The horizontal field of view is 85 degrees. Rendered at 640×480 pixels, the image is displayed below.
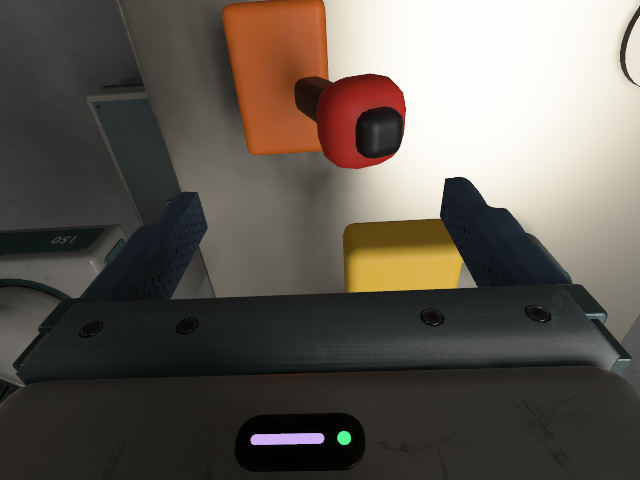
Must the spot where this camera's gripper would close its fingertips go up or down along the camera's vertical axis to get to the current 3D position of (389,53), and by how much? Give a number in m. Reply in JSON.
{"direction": "up", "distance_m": 0.174}

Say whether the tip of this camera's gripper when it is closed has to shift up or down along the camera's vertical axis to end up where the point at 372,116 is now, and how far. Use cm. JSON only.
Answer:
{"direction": "up", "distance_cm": 4.4}

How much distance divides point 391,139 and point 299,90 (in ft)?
0.336

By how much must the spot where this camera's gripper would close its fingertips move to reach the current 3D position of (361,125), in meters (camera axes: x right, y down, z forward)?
(0.021, -0.041, 0.013)

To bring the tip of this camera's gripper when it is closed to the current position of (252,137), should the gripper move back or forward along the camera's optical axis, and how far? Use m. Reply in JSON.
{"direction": "forward", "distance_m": 0.154}

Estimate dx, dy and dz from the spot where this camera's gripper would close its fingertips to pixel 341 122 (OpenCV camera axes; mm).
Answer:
(11, -44, 17)

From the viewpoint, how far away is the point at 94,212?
1457 millimetres

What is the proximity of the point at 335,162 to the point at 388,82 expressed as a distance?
1.96 inches

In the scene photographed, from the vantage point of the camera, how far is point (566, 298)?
72 mm

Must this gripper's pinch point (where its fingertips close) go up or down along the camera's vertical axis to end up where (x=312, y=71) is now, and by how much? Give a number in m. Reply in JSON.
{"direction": "up", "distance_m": 0.120}

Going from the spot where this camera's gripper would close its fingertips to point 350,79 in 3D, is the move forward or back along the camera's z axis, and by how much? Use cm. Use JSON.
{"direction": "forward", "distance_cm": 1.9}

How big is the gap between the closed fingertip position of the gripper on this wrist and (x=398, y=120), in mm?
60

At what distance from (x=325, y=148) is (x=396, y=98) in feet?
0.149

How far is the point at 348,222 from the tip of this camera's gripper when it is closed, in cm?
31.5

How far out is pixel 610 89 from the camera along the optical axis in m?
0.376

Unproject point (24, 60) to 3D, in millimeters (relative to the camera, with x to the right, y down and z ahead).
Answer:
(-953, -579, 1128)

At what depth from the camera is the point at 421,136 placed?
1.335ft

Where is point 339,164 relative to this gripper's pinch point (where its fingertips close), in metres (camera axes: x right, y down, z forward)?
(0.011, -0.026, 0.035)

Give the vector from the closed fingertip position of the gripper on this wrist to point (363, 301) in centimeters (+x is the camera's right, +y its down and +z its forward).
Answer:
(0.9, 3.0, -8.7)

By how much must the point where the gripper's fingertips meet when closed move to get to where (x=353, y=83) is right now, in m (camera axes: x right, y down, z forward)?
(0.017, -0.064, 0.017)
